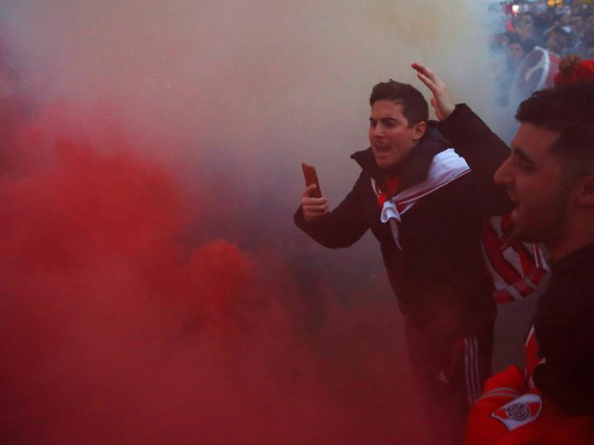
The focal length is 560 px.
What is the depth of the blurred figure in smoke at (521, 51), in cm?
586.7
